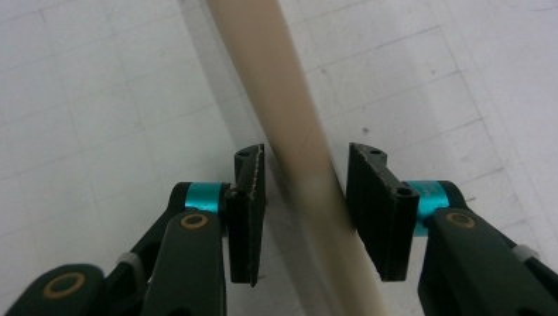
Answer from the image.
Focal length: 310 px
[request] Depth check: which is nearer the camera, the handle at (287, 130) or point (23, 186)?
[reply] The handle at (287, 130).
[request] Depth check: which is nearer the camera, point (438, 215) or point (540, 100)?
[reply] Point (438, 215).
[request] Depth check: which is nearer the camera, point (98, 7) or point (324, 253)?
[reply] Point (324, 253).
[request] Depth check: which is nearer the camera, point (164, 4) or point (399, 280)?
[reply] Point (399, 280).
